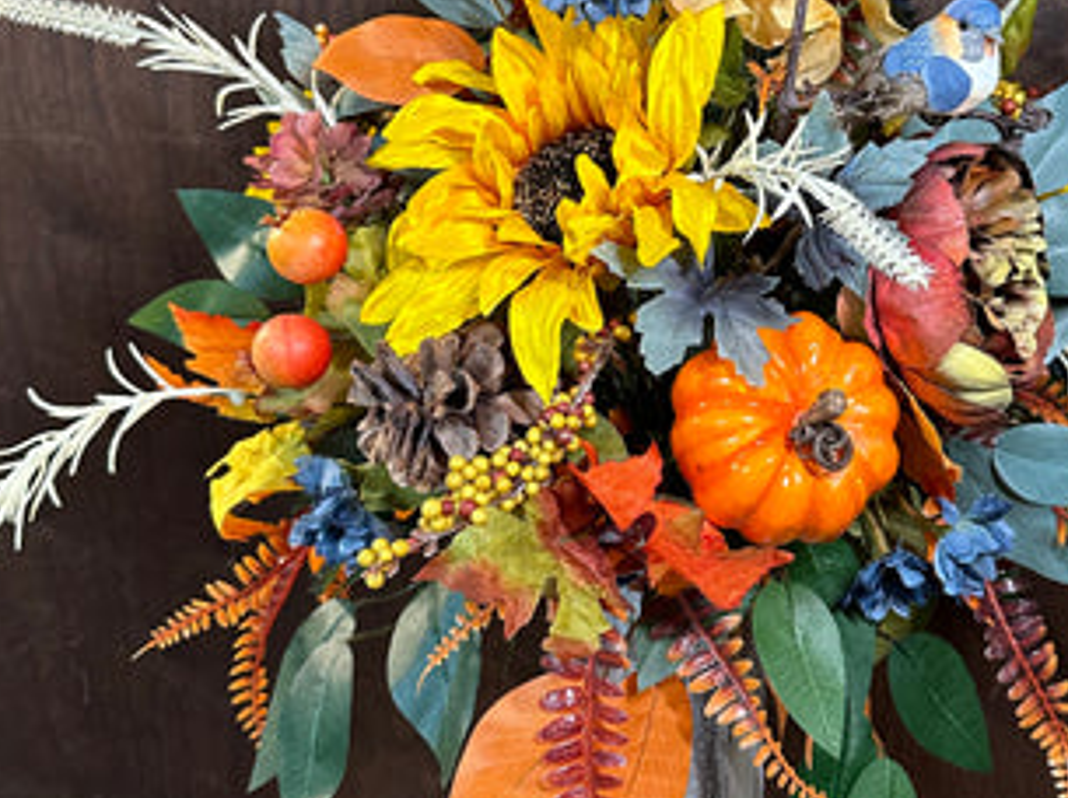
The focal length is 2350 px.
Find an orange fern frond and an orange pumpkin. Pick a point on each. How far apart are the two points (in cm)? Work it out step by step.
Orange fern frond: pixel (1034, 691), depth: about 105.1 cm
Orange pumpkin: pixel (786, 435), depth: about 99.2 cm
Difference in the image plane: about 16.4 cm
Depth difference = 105.1 - 99.2 = 5.9 cm
Total distance = sqrt(difference in the image plane^2 + depth difference^2) = sqrt(16.4^2 + 5.9^2) = 17.4 cm
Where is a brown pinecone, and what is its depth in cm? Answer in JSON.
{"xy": [439, 404], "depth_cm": 99.2}
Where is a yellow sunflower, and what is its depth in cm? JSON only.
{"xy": [551, 180], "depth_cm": 102.5}
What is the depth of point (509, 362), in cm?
102.1
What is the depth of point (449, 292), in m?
0.993
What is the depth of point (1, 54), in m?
1.432
